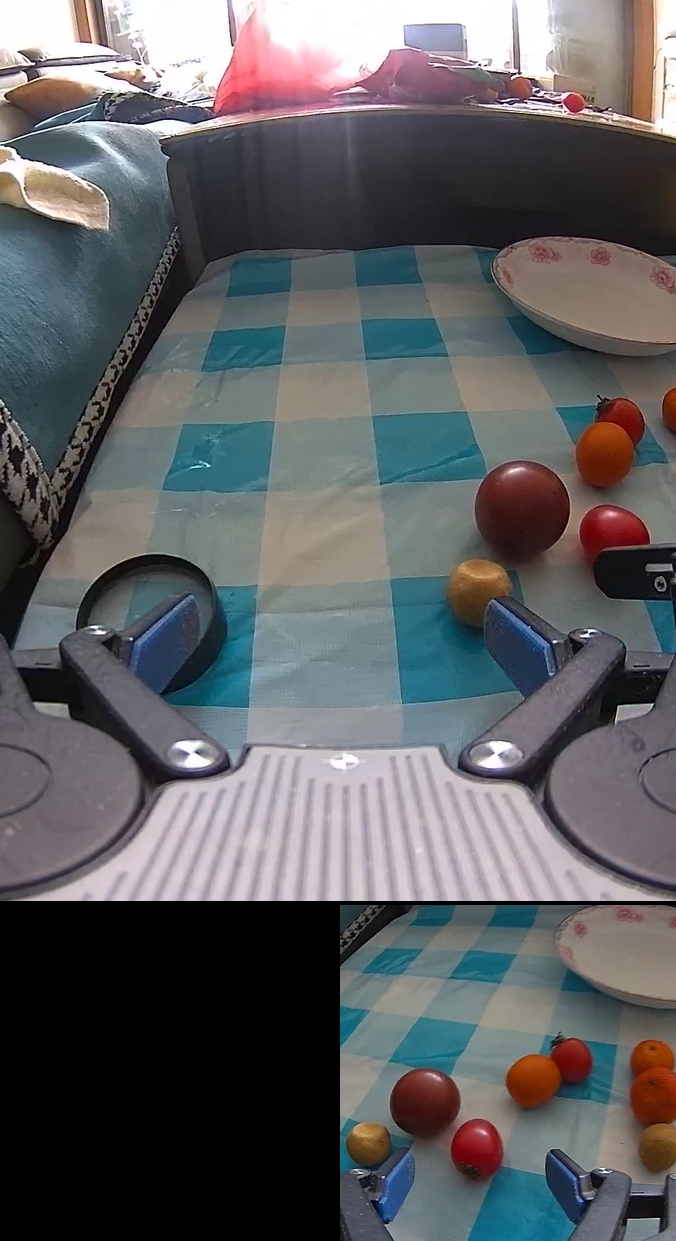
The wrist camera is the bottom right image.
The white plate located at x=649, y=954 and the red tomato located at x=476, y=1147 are 256 mm apart.
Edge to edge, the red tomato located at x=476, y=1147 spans 29 mm.
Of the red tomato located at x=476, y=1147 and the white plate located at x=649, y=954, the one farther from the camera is the white plate.
